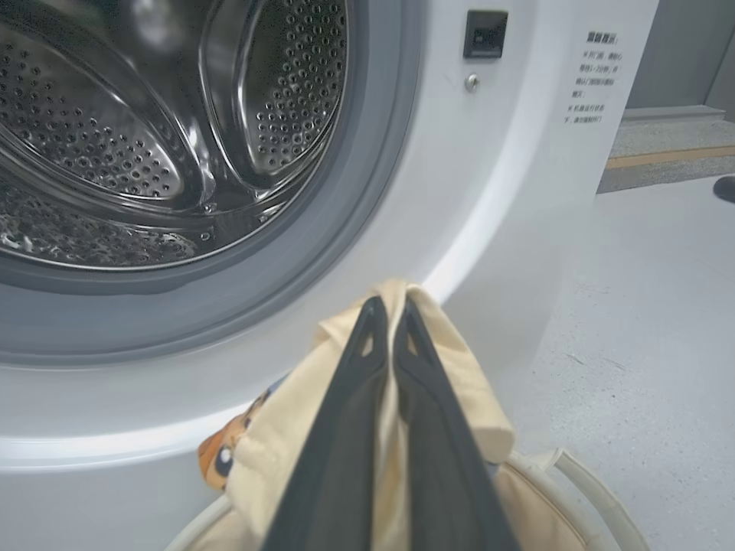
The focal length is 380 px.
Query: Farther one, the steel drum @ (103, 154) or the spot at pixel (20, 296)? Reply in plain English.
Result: My answer is the steel drum @ (103, 154).
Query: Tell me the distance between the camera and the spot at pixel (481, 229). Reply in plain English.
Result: Depth: 257 millimetres.
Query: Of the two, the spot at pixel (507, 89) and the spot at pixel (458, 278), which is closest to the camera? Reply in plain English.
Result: Pretty sure it's the spot at pixel (507, 89).
